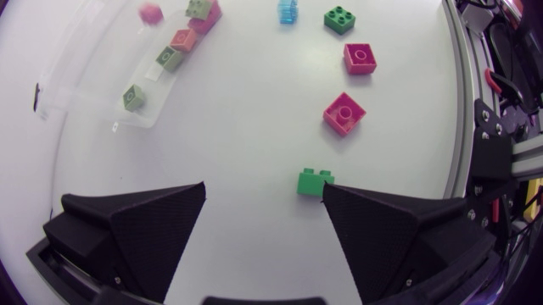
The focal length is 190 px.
From this vantage point, how far off is the surface at [393, 65]? Report lengths in centimeters. Round it. The depth is 19 centimeters.
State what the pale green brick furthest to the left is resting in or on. The pale green brick is in a clear plastic container.
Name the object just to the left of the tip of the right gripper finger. A green toy brick
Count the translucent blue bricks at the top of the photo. One
Please tell me the depth of the bright green oblong brick at [316, 181] as seen from the camera. Report lengths in centimeters. Round it. 16 centimeters.
